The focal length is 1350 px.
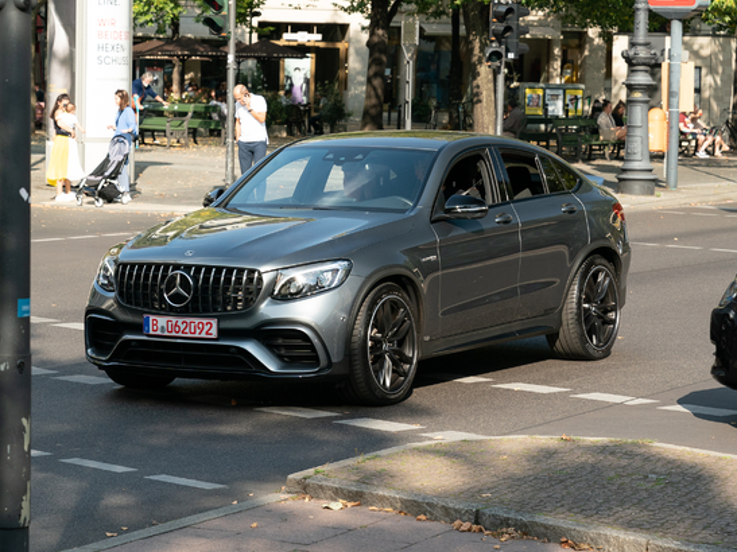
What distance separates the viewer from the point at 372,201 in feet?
28.6

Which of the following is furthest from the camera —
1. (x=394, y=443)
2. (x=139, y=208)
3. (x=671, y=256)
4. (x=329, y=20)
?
(x=329, y=20)

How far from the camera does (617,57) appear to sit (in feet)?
161

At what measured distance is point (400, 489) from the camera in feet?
18.6

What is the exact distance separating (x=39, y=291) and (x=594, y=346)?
5.85 meters

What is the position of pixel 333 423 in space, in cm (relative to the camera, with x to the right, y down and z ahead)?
(-20, 84, 766)

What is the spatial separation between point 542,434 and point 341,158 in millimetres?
2636

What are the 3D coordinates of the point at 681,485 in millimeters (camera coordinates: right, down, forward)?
(1348, 903, 5820)

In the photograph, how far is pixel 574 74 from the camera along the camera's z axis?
6065cm

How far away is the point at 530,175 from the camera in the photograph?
9.74 metres

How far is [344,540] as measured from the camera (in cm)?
520

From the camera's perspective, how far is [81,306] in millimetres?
12266

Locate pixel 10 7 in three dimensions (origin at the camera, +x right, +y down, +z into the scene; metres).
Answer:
(-1.02, -0.76, 3.82)

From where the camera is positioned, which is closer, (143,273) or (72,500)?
(72,500)

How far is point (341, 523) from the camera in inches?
214

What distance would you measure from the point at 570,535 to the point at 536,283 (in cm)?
441

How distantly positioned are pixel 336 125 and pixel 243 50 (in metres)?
5.65

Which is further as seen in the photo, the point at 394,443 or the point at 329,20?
the point at 329,20

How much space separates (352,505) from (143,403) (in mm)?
2912

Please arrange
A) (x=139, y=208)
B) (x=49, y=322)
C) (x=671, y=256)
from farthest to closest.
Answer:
(x=139, y=208), (x=671, y=256), (x=49, y=322)

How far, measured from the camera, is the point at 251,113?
2250 cm

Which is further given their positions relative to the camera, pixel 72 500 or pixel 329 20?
pixel 329 20

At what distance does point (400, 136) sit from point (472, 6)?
23708 millimetres
